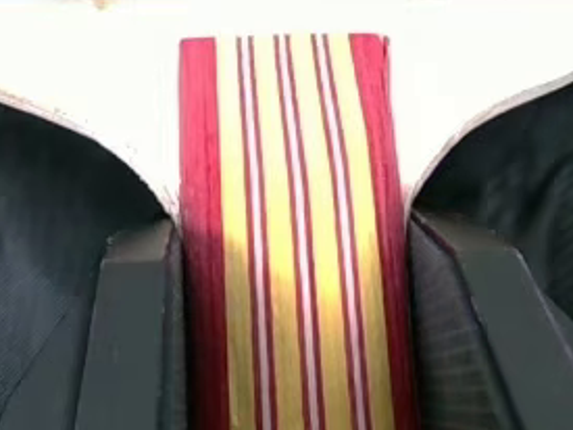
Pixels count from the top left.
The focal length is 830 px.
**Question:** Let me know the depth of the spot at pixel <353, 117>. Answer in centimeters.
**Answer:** 9.6 cm.

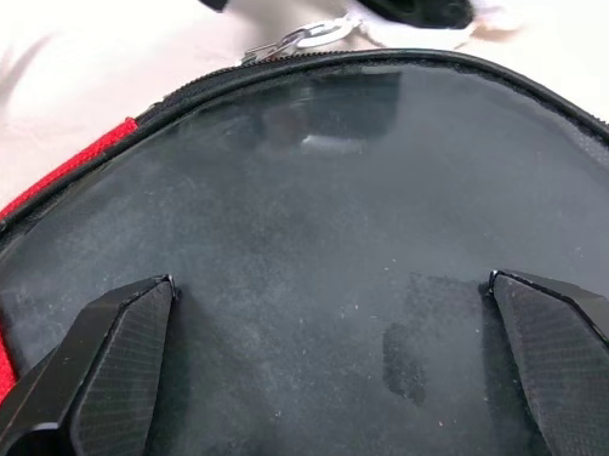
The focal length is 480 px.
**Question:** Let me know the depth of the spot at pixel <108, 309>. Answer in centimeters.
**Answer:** 7.7 cm.

